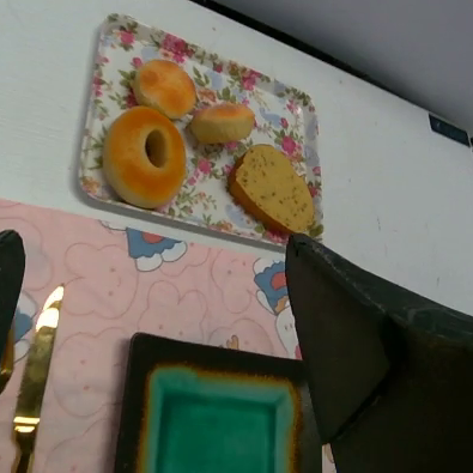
Is the smaller round bun seen at (163, 89) lost if only the left half of the frame is kept? Return JSON.
=> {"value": "no"}
Suppose the image were accidentally flipped top-to-bottom. On which side of centre would the smaller round bun seen at (163, 89) then be, right or left? Return JSON.
=> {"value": "left"}
